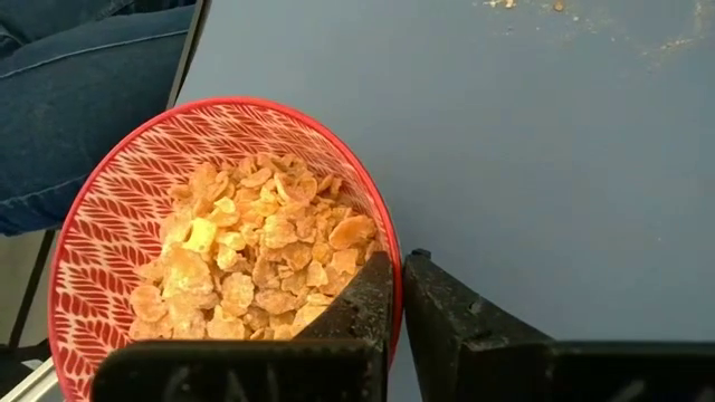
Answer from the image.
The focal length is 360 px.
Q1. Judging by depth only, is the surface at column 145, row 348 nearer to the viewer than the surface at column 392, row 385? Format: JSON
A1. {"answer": true}

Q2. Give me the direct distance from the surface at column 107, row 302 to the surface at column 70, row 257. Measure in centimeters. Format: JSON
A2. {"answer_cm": 2.1}

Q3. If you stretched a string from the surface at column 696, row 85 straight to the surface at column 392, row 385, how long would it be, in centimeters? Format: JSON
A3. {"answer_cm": 14.2}

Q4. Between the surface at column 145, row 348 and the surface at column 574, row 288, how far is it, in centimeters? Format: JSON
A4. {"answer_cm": 12.2}

